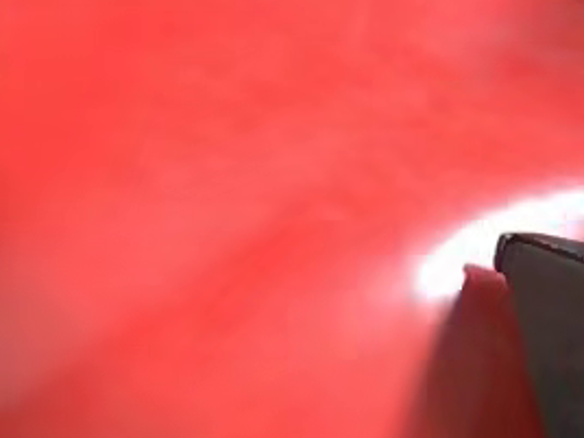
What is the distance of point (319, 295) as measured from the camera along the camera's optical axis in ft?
0.362

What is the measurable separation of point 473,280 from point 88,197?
5.1cm

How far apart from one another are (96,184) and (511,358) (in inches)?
2.21

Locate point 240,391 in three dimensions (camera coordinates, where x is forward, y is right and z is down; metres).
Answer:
(0.101, -0.006, 0.020)

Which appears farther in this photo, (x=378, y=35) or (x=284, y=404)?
(x=378, y=35)

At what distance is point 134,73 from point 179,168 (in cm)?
1.9

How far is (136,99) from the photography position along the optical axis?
12.3cm

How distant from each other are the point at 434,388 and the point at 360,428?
0.035ft

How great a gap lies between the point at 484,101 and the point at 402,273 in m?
0.036

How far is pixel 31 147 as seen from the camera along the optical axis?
114mm

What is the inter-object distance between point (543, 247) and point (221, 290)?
0.037 meters

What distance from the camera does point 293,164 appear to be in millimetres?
123

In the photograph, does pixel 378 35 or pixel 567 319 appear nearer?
pixel 567 319

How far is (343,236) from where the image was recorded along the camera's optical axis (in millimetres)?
116

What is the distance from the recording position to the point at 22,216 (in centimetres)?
10.8

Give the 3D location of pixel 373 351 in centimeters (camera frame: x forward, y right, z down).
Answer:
(10.7, 0.9, 1.6)

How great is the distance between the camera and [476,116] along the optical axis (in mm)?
134

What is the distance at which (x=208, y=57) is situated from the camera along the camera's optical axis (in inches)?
5.18

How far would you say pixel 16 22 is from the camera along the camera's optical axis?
127 millimetres

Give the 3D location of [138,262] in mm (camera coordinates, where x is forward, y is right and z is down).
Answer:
(107, -19, 5)
